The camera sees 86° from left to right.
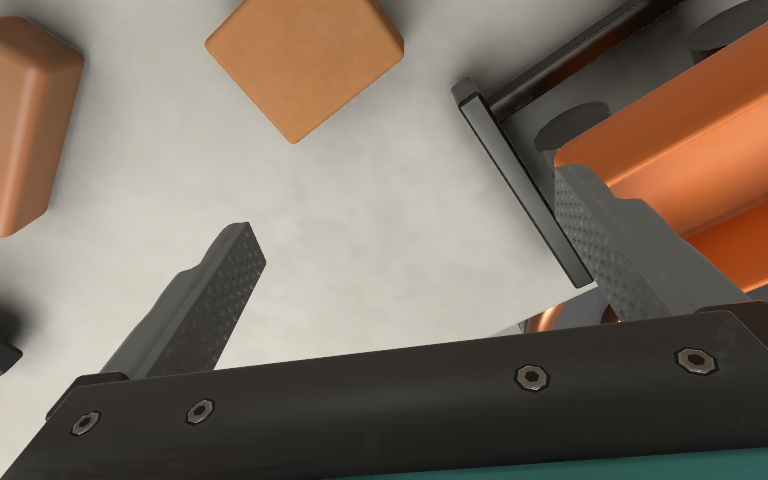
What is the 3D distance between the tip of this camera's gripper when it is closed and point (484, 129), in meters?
0.14

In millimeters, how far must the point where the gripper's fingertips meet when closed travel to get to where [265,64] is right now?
144

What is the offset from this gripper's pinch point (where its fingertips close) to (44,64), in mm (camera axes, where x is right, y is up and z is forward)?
(-218, 102, 106)

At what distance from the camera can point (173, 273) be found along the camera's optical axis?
39.8 cm

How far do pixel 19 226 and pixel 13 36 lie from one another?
0.15 meters

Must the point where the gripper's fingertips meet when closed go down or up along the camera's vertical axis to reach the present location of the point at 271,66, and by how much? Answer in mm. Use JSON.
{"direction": "up", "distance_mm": 92}

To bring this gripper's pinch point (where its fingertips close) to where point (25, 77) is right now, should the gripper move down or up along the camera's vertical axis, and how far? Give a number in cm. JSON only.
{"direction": "up", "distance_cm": 9.3}

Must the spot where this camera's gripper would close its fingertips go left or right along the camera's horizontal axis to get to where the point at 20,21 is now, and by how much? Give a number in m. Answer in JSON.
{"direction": "left", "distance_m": 0.245}

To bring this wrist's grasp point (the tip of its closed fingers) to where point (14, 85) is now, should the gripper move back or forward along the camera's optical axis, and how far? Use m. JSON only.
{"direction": "forward", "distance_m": 0.105}

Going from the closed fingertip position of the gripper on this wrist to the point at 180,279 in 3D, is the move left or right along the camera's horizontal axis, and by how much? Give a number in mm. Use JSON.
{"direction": "left", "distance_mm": 68}

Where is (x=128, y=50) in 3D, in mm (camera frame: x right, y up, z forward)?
(-181, 134, 291)

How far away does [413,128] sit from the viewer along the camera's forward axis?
312 mm

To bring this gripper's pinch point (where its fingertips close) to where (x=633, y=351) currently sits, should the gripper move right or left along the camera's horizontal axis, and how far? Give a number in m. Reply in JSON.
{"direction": "right", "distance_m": 0.029}

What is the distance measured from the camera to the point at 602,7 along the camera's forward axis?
26.5 cm

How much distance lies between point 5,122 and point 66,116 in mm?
40

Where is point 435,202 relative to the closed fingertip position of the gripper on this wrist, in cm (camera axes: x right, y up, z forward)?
(3.8, 2.4, 19.3)

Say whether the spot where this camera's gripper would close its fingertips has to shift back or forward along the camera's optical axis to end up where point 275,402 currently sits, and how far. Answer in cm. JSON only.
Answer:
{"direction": "back", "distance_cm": 9.0}

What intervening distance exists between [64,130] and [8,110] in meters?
0.05

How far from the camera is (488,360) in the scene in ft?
0.20

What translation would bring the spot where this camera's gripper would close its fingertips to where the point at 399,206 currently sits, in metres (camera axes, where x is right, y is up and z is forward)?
(0.008, 0.021, 0.196)
